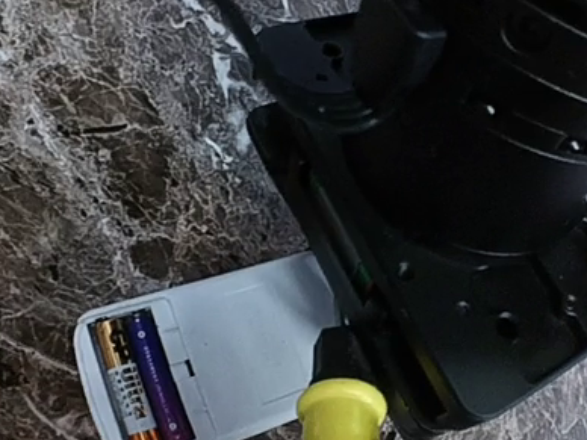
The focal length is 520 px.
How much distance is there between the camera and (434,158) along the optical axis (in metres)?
0.078

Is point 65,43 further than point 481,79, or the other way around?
point 65,43

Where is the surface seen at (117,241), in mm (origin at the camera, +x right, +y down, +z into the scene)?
(-62, 8, 176)

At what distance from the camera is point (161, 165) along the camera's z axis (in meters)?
0.189

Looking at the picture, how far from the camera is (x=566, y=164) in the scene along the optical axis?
2.63 inches

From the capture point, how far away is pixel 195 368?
15.0cm

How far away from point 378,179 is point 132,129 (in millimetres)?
120

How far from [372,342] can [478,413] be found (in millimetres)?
28

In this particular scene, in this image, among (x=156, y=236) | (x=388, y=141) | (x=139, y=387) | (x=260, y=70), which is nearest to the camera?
(x=388, y=141)

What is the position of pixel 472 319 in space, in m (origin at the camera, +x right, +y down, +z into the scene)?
(0.032, 0.018, 0.089)

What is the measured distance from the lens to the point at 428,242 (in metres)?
0.093

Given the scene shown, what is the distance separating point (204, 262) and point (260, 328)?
0.044m

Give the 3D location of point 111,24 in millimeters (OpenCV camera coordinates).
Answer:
(-70, -72, 178)

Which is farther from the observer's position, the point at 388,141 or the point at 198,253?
the point at 198,253

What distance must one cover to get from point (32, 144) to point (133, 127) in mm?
39

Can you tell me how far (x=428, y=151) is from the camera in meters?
0.078

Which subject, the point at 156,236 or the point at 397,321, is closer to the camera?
the point at 397,321

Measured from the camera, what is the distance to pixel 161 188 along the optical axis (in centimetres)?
18.9

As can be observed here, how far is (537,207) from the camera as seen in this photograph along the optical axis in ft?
0.258

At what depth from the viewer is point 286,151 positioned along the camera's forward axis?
13.6 cm

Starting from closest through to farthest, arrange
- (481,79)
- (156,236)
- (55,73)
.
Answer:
(481,79) < (55,73) < (156,236)

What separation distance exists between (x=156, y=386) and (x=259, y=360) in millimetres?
35

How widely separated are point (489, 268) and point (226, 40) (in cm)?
16.1
